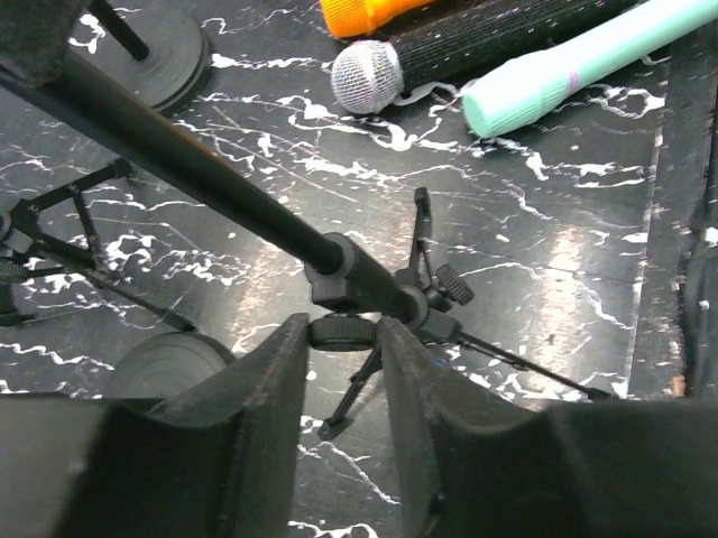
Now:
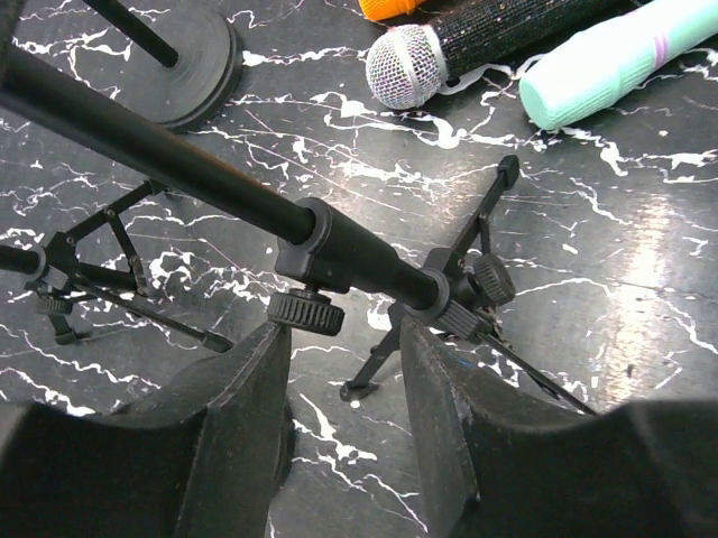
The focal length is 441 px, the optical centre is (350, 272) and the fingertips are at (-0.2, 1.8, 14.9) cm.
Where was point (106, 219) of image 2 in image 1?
[69, 194]
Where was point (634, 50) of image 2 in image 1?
[552, 80]
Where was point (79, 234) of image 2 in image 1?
[42, 204]
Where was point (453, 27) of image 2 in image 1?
[410, 45]
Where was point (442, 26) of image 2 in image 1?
[400, 44]
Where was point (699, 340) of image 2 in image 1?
[604, 312]
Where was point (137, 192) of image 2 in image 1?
[96, 175]
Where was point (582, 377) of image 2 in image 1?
[513, 346]
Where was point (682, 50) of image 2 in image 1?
[587, 83]
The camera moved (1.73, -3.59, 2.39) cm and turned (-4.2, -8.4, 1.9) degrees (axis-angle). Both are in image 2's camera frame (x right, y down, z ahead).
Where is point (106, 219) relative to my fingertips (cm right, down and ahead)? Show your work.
In image 1: (69, 194)
Lens distortion: small
Without the rotation = (69, 194) rotated by (4.2, 8.4, -1.9) degrees = (147, 175)
Shift in y = 175 - 219 = -44 px
Pixels from centre = 175 - 272 = -97 px
Depth = (focal length * move down - pixels from centre * move ahead) / shift = (441 * (-3.59) - (-97) * 2.39) / (-44) = (-1583.19 - (-231.83)) / (-44) = -1351.36 / (-44) = 30.7 cm
Right of the camera ≈ -17.2 cm
Down from the camera ≈ -3.8 cm
Offset = (right, down, depth) - fingertips = (-17.2, -3.8, 30.7) - (-0.2, 1.8, 14.9) = (-17.0, -5.6, 15.8) cm
Between the fingers? no
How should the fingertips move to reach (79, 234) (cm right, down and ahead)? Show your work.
In image 1: (42, 204)
Lens distortion: small
Without the rotation = (42, 204) rotated by (4.2, 8.4, -1.9) degrees = (124, 186)
Shift in y = 186 - 234 = -48 px
Pixels from centre = 186 - 272 = -86 px
Depth = (focal length * move down - pixels from centre * move ahead) / shift = (441 * (-3.59) - (-86) * 2.39) / (-48) = (-1583.19 - (-205.54)) / (-48) = -1377.65 / (-48) = 28.7 cm
Right of the camera ≈ -17.9 cm
Down from the camera ≈ -2.5 cm
Offset = (right, down, depth) - fingertips = (-17.9, -2.5, 28.7) - (-0.2, 1.8, 14.9) = (-17.7, -4.3, 13.8) cm
Between the fingers? no
